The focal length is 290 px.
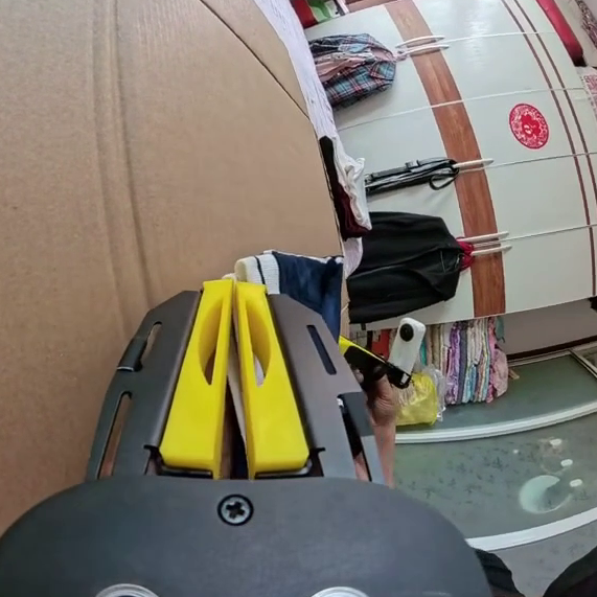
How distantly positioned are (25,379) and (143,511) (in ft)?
0.350

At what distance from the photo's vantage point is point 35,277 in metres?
0.102

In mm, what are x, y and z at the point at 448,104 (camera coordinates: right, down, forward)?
(1198, -1387, 1806)

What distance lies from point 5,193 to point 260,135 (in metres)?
0.381

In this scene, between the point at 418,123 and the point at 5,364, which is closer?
the point at 5,364

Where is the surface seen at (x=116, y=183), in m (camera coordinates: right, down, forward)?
(-0.113, -0.074, 0.154)

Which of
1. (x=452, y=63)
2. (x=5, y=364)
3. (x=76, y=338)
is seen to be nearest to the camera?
(x=5, y=364)

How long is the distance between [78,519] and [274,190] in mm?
434

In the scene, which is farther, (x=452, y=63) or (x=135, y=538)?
(x=452, y=63)

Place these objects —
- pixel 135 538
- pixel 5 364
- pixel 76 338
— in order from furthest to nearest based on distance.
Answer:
pixel 76 338, pixel 5 364, pixel 135 538

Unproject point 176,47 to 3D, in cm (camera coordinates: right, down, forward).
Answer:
(-11.2, -26.4, 22.0)

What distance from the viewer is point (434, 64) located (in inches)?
68.92

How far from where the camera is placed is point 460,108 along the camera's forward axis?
1782mm

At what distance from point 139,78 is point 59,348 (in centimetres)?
21.6

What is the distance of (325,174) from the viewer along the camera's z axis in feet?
2.708

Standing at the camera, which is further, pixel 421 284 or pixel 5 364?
pixel 421 284

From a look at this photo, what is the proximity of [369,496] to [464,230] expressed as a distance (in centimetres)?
230.3

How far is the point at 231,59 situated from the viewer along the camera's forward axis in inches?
13.49

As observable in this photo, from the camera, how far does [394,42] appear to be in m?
1.779

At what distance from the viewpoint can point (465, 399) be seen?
219.9 centimetres

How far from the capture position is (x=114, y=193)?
0.152m

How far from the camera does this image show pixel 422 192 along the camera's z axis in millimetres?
2000

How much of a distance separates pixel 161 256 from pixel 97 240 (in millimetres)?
53
